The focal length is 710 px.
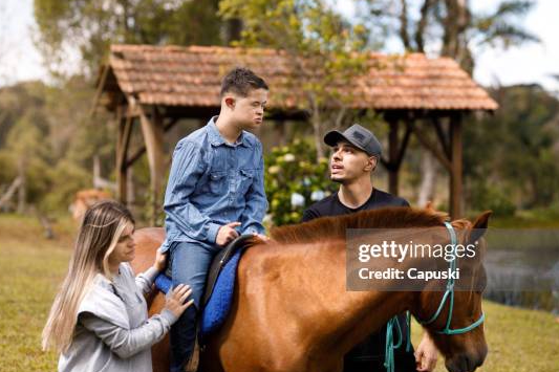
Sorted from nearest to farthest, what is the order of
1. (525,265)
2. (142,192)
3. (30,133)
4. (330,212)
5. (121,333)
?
(121,333)
(330,212)
(525,265)
(142,192)
(30,133)

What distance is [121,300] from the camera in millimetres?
2895

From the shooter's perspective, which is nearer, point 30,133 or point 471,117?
point 471,117

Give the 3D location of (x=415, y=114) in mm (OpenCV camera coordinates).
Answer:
(2874, -1503, 15018)

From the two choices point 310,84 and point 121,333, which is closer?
point 121,333

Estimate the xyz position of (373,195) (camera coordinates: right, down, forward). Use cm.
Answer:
(48, 5, 361)

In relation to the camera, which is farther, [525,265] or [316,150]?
[316,150]

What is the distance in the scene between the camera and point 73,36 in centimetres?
2315

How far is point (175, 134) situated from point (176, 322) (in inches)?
933

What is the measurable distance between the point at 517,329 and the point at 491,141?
19.2 m

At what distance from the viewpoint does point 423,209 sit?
2901mm

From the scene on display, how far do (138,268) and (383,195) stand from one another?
134 cm

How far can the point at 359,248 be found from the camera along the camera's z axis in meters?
2.93

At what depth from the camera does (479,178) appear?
26.1 m

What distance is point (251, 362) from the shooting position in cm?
295

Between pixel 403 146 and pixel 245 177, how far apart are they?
12.1 meters

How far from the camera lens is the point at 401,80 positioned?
14431 millimetres

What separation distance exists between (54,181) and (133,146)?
3789 mm

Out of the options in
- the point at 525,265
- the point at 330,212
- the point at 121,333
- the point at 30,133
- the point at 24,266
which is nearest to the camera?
the point at 121,333

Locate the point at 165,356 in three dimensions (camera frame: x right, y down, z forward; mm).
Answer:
(-532, 795, 3324)

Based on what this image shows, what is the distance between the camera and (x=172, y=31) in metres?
22.2

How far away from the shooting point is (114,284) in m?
2.91

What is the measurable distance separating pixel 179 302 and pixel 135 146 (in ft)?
80.1
